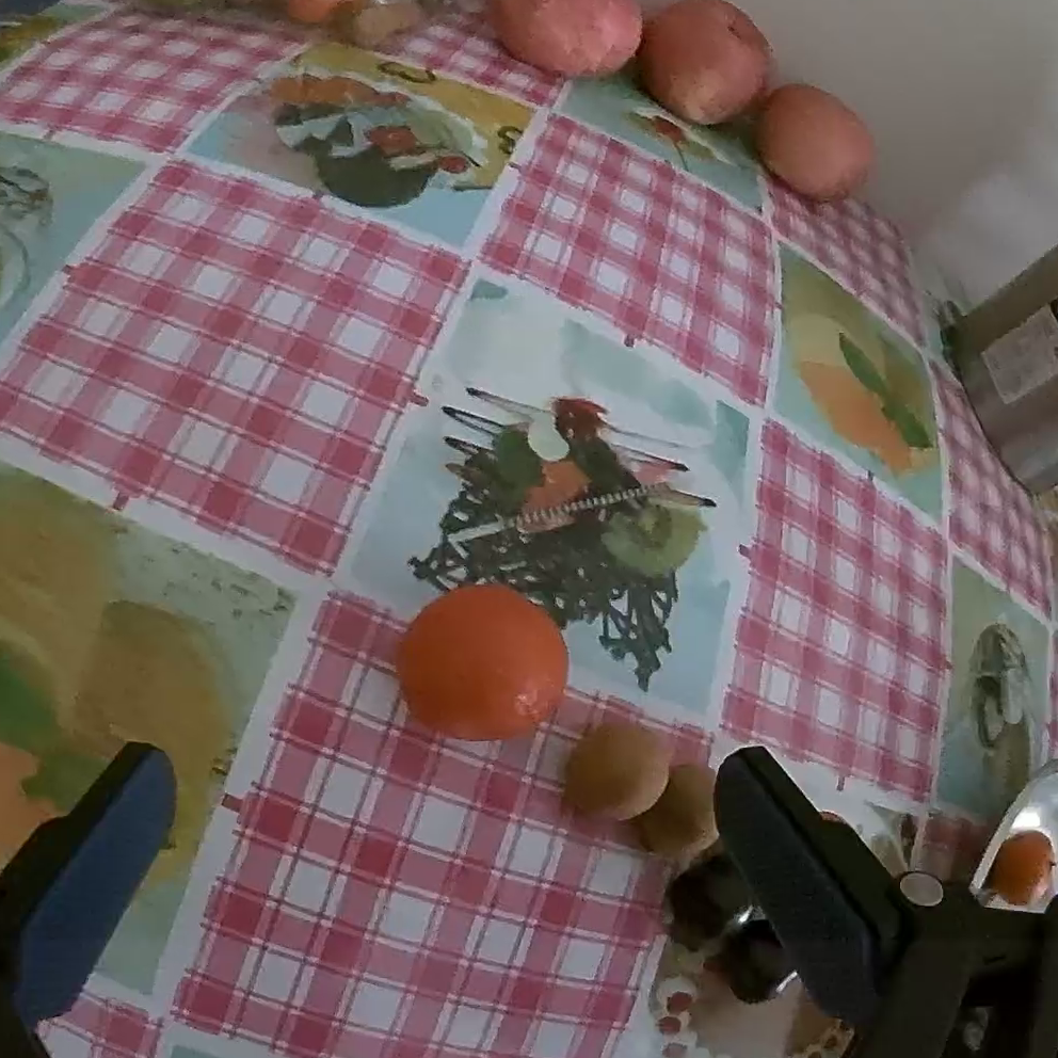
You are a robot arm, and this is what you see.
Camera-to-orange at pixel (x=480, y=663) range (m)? Approx. 0.137m.
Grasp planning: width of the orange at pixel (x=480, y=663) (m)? Approx. 0.038m.
